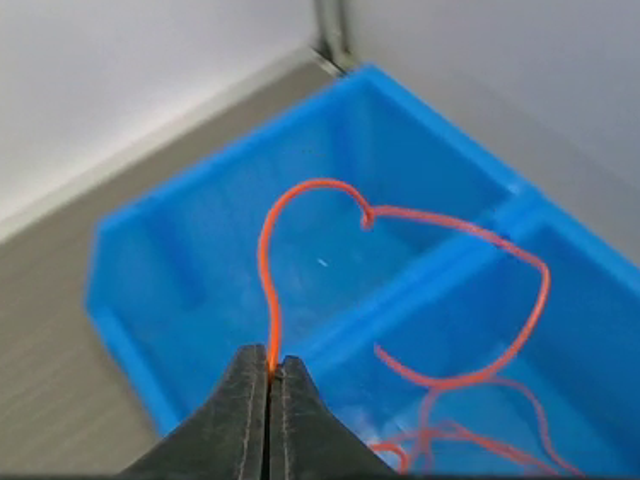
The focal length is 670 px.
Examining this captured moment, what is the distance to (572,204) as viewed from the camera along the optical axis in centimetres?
51.6

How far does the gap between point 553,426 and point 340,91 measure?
0.243 m

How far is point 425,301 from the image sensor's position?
33.2 centimetres

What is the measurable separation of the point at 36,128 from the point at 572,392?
44.8 centimetres

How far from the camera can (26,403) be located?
44.7 cm

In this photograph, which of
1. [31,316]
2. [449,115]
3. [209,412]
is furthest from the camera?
[449,115]

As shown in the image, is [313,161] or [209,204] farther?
[313,161]

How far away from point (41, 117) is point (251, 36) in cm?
20.3

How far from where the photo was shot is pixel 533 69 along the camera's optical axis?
480mm

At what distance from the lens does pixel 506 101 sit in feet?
1.708

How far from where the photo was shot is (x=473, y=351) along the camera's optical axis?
41.5 cm

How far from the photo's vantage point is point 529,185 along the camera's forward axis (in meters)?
0.367

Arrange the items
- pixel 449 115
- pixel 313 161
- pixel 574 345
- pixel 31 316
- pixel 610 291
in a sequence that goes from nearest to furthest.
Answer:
pixel 610 291 → pixel 574 345 → pixel 313 161 → pixel 31 316 → pixel 449 115

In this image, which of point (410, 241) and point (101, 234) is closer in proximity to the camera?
point (101, 234)

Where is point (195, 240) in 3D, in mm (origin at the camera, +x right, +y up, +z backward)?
(-81, 0, -433)

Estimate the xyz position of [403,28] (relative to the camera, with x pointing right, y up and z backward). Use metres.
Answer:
(0.070, 0.177, -0.581)

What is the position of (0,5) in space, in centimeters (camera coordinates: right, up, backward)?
(-22.7, 16.6, -47.3)

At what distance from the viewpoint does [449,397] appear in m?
0.408

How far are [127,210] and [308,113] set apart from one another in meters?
0.129

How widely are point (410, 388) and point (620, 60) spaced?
23.2cm

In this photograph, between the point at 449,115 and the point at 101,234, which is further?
the point at 449,115

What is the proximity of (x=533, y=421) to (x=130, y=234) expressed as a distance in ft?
0.868

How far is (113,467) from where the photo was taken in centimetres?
40.9
